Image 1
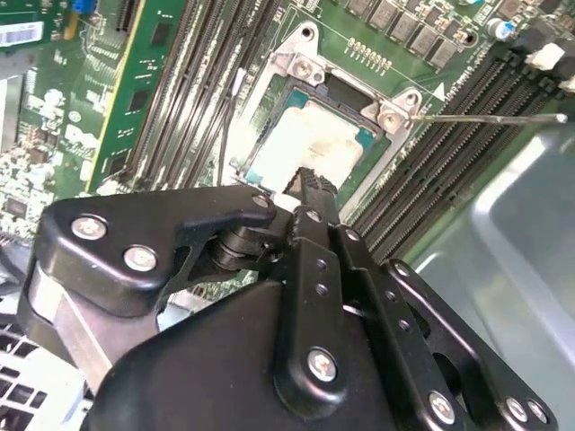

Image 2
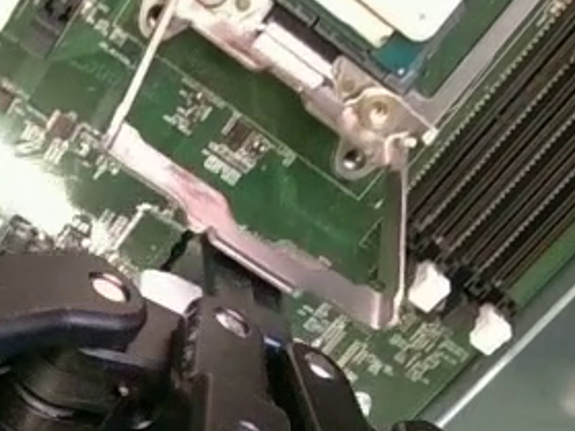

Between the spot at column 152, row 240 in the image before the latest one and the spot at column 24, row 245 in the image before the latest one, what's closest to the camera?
the spot at column 152, row 240 in the image before the latest one
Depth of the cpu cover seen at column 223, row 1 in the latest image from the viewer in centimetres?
approximately 17.7 cm
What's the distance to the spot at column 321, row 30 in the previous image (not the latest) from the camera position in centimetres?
approximately 15.1 cm
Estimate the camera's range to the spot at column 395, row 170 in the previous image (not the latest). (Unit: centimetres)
approximately 18.4 cm
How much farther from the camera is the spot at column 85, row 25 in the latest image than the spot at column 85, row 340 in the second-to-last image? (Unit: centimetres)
11.9 cm
